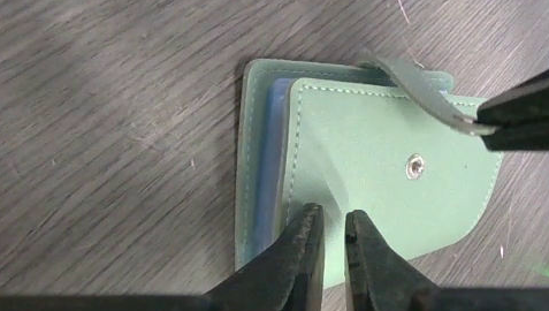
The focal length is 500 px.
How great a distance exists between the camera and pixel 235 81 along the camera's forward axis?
152mm

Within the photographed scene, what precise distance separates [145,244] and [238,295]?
0.223ft

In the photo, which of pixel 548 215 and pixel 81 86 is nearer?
pixel 81 86

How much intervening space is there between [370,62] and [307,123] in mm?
52

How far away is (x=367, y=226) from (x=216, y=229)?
5.5cm

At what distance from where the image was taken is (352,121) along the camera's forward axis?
0.150 m

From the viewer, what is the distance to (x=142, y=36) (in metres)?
0.133

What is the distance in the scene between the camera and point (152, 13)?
133 millimetres

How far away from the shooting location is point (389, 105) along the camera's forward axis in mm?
156

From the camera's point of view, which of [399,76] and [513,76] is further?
[513,76]

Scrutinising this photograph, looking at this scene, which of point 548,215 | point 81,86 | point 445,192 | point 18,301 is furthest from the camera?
point 548,215

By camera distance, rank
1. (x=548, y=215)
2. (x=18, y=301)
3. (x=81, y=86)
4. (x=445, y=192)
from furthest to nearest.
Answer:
(x=548, y=215) → (x=445, y=192) → (x=81, y=86) → (x=18, y=301)

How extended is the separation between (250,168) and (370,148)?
0.038 meters

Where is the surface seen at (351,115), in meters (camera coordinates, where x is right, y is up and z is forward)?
(0.024, 0.012, 0.149)

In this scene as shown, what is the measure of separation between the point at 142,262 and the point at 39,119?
0.047 metres

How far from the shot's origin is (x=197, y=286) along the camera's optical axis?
0.510 ft

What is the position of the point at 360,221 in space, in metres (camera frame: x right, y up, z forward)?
(0.022, -0.017, 0.123)

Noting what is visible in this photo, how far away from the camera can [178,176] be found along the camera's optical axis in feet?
0.477

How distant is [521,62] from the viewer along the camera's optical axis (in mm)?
263

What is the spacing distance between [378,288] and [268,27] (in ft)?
0.323

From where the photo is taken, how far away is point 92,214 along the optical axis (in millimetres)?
133

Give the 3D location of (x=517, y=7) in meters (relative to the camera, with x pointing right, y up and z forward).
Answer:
(0.129, 0.079, 0.250)

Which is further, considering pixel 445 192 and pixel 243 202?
pixel 445 192
